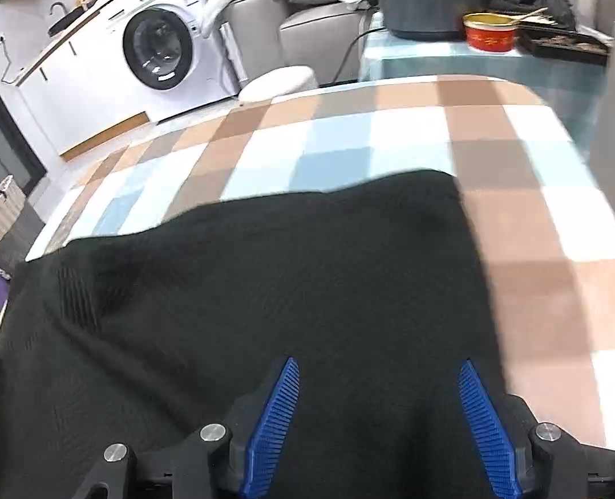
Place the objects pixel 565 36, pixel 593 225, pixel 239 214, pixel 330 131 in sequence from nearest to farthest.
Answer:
pixel 593 225 → pixel 239 214 → pixel 330 131 → pixel 565 36

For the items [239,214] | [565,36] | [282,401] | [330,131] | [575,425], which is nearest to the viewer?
[282,401]

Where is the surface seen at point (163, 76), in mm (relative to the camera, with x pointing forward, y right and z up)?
(1772, -895, 1022)

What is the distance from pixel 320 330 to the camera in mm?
189

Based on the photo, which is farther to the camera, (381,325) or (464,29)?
(464,29)

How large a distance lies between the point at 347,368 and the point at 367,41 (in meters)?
0.924

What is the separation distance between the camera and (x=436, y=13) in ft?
2.233

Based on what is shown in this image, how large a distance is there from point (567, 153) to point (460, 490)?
27.7cm

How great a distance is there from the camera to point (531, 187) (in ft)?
0.728

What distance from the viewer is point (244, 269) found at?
0.758ft

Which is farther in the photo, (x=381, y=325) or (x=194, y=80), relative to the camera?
(x=194, y=80)

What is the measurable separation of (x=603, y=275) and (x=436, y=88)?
0.284 meters

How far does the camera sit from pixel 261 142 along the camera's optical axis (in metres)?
0.370

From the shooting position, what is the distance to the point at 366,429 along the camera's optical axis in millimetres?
147

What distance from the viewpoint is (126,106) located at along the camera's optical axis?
214.7cm

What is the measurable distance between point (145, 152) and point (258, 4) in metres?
1.205

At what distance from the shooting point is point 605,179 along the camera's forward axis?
52.8 cm

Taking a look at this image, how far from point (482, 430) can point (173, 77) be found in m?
2.170

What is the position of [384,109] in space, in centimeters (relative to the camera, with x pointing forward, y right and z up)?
(34.5, 7.6, 15.0)

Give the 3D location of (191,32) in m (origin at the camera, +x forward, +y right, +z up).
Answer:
(1.551, -0.679, 1.161)

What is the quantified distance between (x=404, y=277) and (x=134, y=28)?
87.32 inches

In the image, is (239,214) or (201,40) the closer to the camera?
(239,214)

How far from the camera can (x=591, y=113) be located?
24.13 inches
